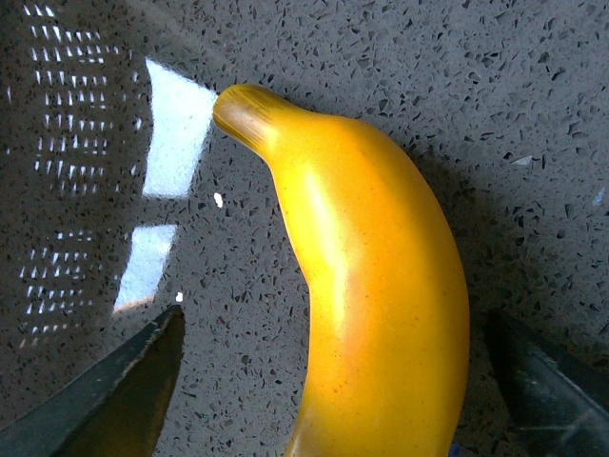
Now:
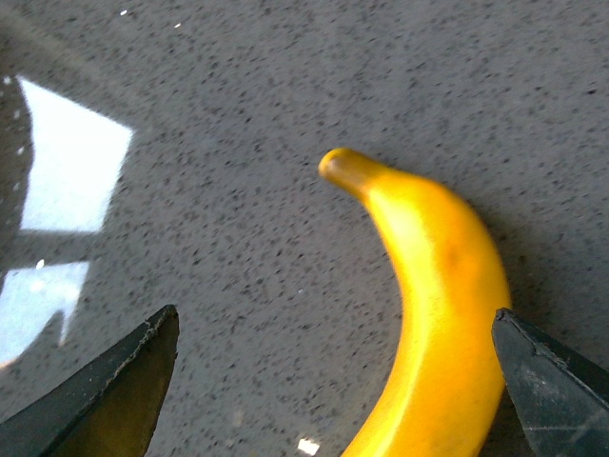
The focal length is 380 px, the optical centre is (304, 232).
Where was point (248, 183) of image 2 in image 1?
[556, 197]
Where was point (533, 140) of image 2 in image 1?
out of view
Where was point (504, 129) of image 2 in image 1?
out of view
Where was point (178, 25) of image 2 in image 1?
out of view
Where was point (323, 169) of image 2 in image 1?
out of view
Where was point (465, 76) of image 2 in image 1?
out of view
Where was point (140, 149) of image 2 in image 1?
hidden
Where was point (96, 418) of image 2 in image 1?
on the gripper
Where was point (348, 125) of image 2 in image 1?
out of view
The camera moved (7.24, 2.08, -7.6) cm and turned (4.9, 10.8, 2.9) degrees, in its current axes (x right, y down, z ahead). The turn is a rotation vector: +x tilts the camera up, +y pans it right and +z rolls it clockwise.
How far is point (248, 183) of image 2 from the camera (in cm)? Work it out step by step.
Match in image 1: (556, 197)
Lens distortion: small
Corrected for the turn = (556, 197) rotated by (-4.9, -10.8, -2.9) degrees = (461, 222)
Parallax in x = 461 - 248 = 213 px
Pixels from centre = 461 - 304 = 157 px
Depth = (focal length × move right - pixels from centre × move ahead) / parallax = (380 × 7.24 - 157 × (-7.6)) / 213 = (2751.2 - (-1193.2)) / 213 = 3944.4 / 213 = 18.5 cm
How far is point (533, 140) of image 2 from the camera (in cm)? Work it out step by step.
Match in image 1: out of view, so can't triangulate
Depth ≈ 16.9 cm
